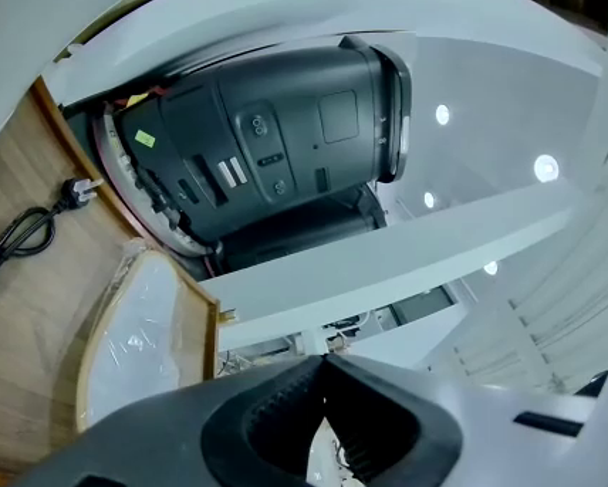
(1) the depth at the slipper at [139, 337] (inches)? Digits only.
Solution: 7.3
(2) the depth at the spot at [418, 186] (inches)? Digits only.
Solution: 184.7
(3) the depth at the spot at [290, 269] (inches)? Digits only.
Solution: 31.2
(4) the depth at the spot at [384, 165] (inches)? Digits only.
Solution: 31.2
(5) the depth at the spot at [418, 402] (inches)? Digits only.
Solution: 2.1
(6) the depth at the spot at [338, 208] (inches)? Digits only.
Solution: 44.6
